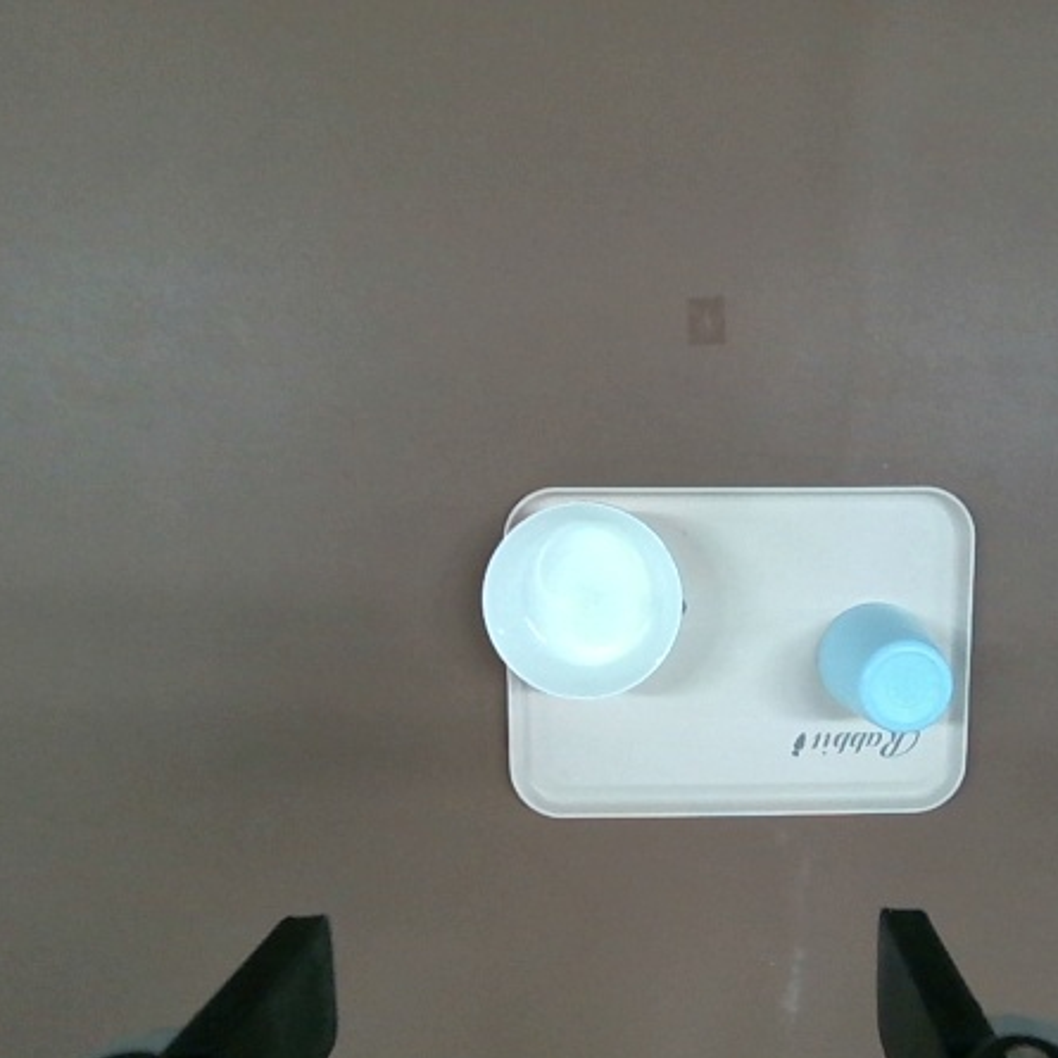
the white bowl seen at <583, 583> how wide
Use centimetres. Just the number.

12

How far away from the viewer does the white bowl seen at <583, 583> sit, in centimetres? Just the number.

58

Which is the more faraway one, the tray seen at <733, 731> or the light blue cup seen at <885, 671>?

tray

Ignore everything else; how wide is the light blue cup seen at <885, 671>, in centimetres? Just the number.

6

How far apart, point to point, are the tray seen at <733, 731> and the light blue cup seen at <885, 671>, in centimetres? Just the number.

13

